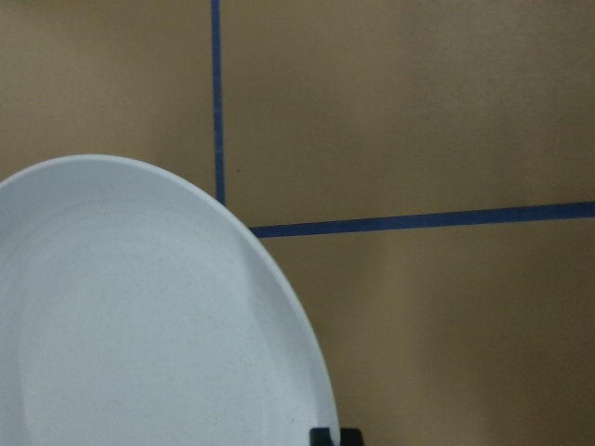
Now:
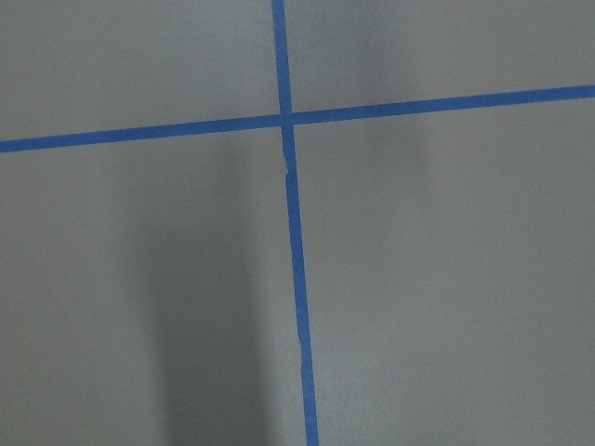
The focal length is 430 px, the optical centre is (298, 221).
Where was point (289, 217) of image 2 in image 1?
out of view
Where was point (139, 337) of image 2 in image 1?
out of view
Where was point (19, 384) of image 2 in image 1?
out of view
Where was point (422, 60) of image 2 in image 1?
out of view
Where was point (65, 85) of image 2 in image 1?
[576, 139]
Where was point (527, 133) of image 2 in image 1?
out of view
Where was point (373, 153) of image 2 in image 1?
out of view
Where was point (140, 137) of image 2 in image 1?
out of view
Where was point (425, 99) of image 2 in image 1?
out of view
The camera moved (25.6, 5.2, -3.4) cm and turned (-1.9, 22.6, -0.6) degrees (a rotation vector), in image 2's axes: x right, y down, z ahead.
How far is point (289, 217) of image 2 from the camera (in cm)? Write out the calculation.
Same point in image 1: out of view, so can't triangulate
Depth ≈ 35.5 cm
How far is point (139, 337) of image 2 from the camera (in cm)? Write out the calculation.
Same point in image 1: out of view, so can't triangulate
Depth ≈ 35.7 cm
